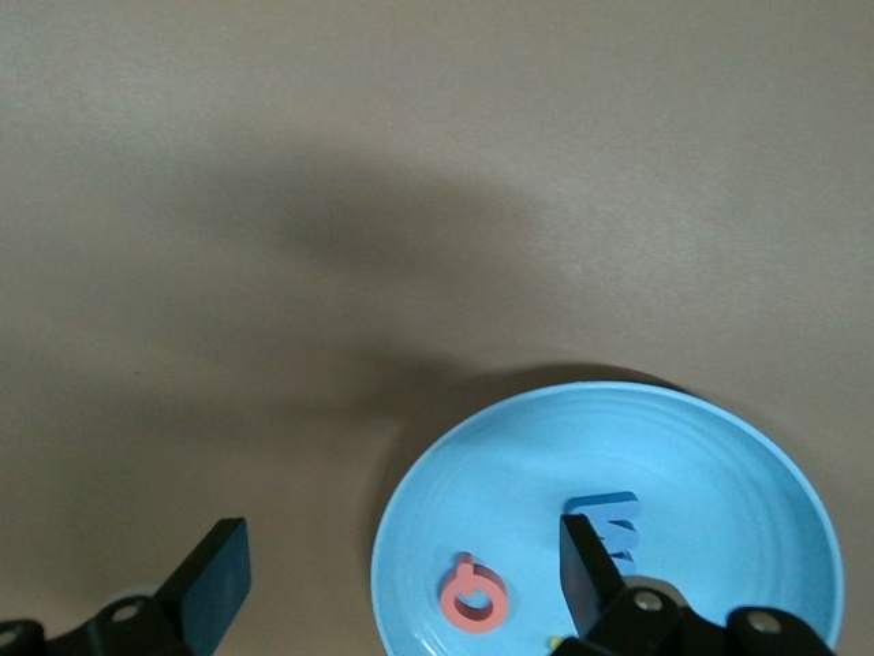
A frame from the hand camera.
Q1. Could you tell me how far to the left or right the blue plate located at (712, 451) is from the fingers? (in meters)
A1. right 0.128 meters

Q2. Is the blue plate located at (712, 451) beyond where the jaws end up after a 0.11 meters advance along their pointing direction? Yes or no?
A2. no

